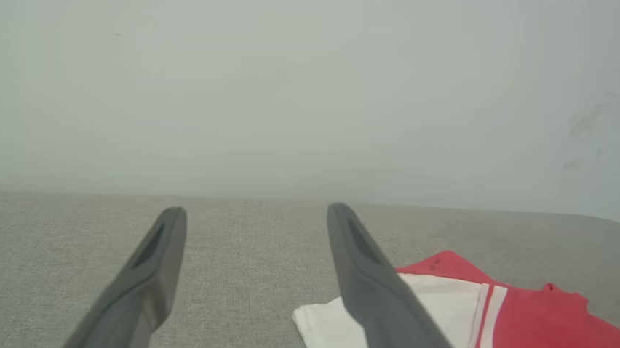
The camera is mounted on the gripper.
### how far away is the surface at (503, 219) from the camera in this shot
1. 7.2 in
2. 14.2 in
3. 10.1 in
4. 19.9 in
4

### how far away is the surface at (325, 323) from the camera in this shot
1. 4.2 in
2. 10.2 in
3. 6.5 in
4. 16.0 in
2

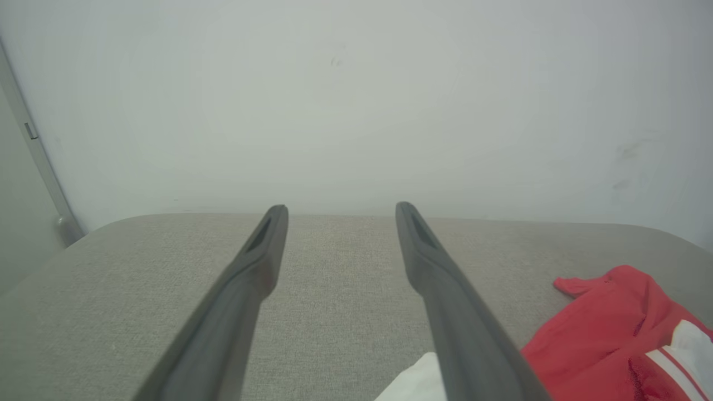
### how far away is the garment at (606, 333) from the camera in this shot
1. 21.0 in
2. 10.2 in
2

### how far away is the surface at (190, 258) from the camera in this shot
1. 20.2 in
2. 14.0 in
3. 9.7 in
2

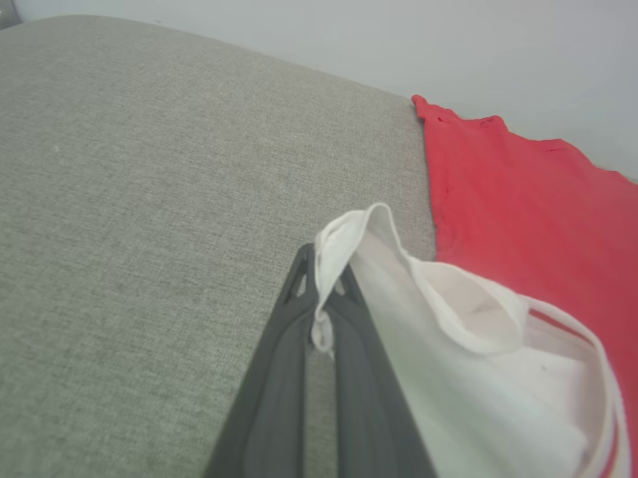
### how far away is the light wall at (510, 53) from the camera in this shot
1. 18.1 in
2. 32.8 in
1

### how far away is the surface at (22, 182) from the camera in this shot
1. 4.4 in
2. 6.9 in
2

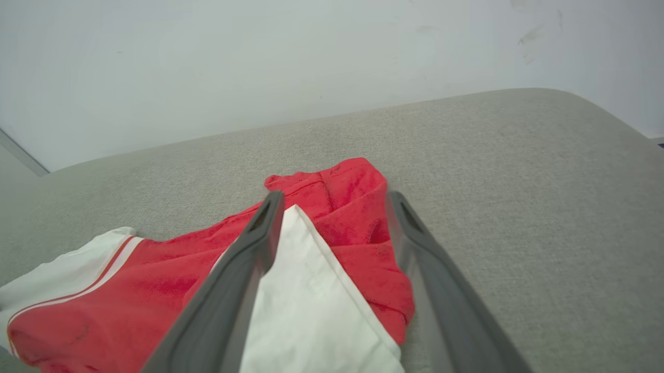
### how far away is the surface at (86, 266) from the camera in this shot
1. 5.8 in
2. 9.1 in
2

### how far away is the surface at (258, 32) from the camera in this shot
1. 19.7 in
2. 37.5 in
1

